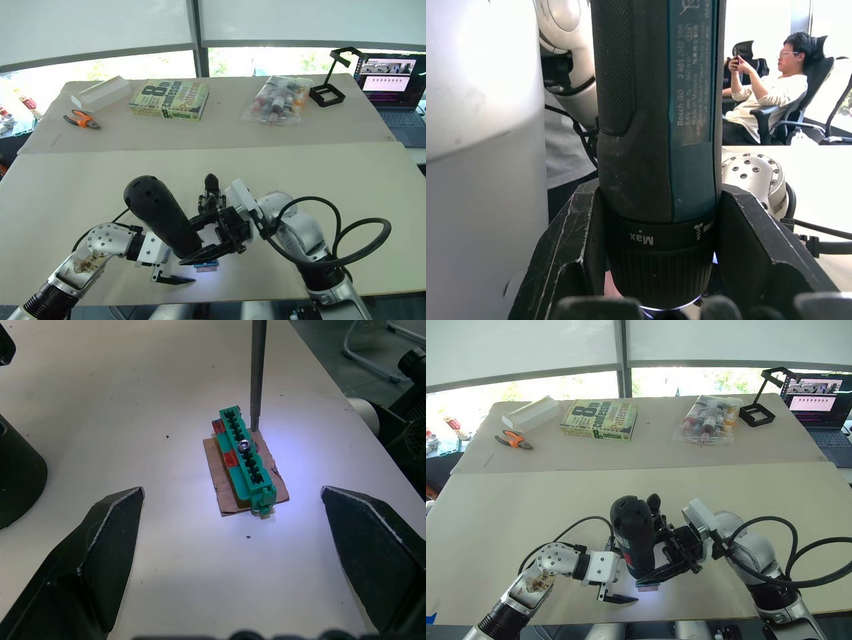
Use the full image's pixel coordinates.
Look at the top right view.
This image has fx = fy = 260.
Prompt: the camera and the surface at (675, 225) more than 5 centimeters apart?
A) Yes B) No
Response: A

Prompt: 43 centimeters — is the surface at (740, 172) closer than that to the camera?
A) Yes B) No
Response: A

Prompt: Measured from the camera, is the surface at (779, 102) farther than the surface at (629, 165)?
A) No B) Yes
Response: B

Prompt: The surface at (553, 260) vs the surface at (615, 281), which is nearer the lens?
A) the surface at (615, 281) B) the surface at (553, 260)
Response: B

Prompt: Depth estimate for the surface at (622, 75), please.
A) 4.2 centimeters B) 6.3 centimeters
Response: B

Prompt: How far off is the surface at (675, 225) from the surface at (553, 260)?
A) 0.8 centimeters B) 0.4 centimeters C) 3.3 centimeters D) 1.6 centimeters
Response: C

